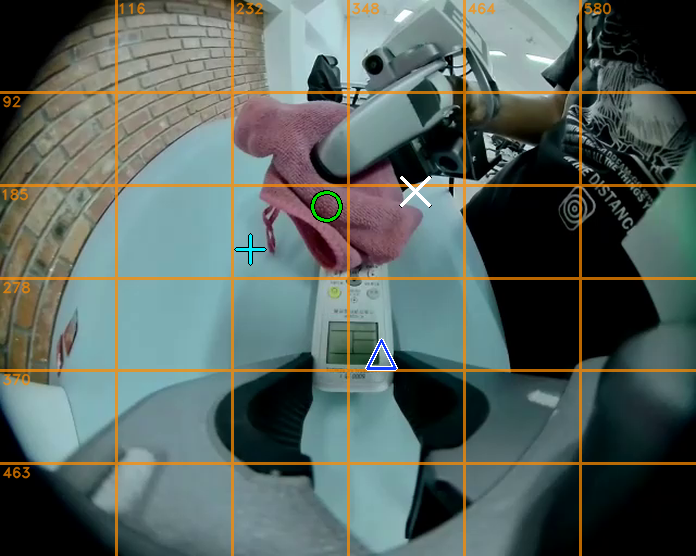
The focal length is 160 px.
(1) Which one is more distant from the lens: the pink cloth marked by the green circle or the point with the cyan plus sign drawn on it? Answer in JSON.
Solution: {"estimate": "point with the cyan plus sign drawn on it"}
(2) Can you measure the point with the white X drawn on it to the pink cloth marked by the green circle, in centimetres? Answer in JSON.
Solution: {"estimate_cm": 17.5}
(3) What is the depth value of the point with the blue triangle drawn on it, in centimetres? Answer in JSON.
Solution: {"estimate_cm": 8.7}
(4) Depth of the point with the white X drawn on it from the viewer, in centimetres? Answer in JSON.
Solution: {"estimate_cm": 19.8}
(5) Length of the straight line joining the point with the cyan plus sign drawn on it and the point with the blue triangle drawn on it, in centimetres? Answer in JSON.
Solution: {"estimate_cm": 13.6}
